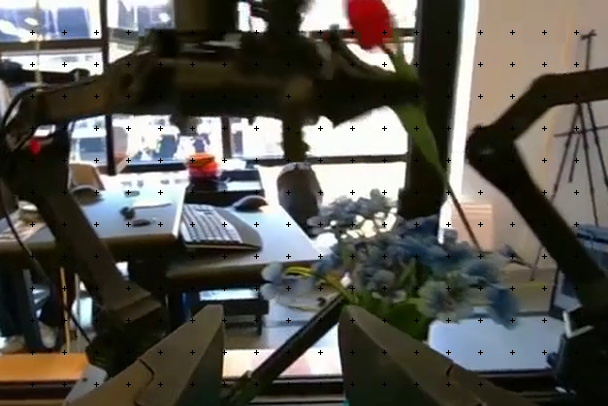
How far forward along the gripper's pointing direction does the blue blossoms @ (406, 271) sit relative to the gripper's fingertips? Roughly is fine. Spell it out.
Twenty-three centimetres.

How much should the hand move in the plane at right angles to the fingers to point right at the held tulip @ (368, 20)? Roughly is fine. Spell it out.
Nine centimetres to the right; eleven centimetres up.

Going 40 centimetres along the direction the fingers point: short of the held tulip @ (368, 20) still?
No.

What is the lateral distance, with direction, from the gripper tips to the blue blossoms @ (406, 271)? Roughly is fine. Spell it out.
Twelve centimetres to the right.

